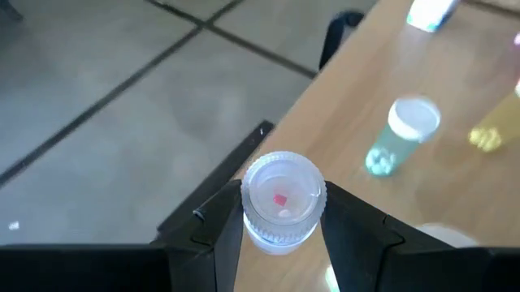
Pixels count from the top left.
Determine the left-right offset of the white cap near (x=414, y=114) from the fingertips.
right by 7.7 cm
wrist camera vertical offset from the gripper axis to the white cap near (x=414, y=114)
up by 2.2 cm
The white cap near (x=414, y=114): still ahead of the fingertips after they advance 2.1 cm in the direction they face?
yes
